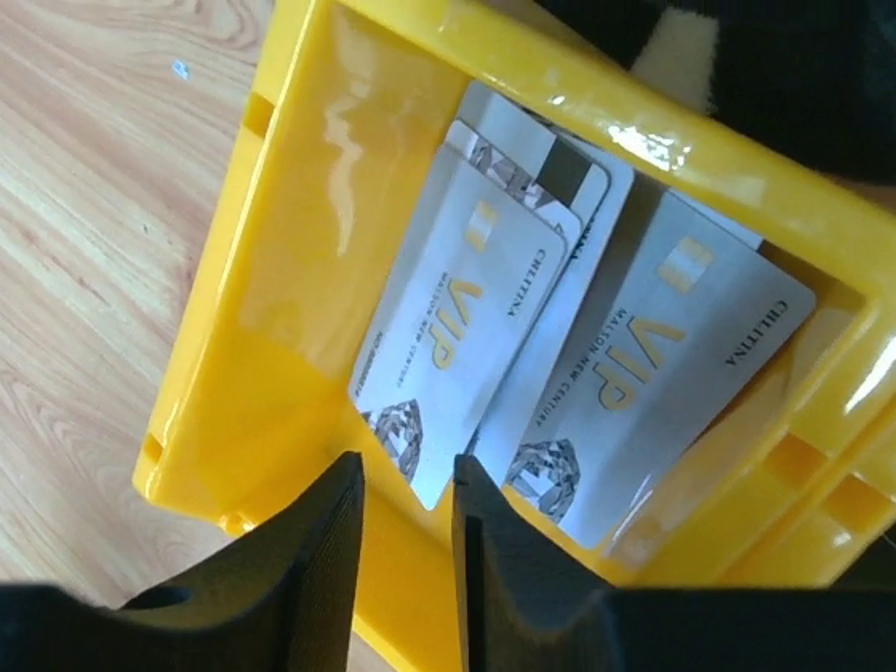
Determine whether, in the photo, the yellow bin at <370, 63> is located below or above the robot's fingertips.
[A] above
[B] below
[A] above
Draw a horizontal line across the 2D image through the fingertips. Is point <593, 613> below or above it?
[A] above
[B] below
[B] below
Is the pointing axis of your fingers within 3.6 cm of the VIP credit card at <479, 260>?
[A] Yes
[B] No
[A] Yes
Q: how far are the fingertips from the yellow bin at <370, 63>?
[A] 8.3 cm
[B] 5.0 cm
[A] 8.3 cm
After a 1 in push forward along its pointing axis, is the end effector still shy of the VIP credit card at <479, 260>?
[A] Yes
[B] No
[A] Yes
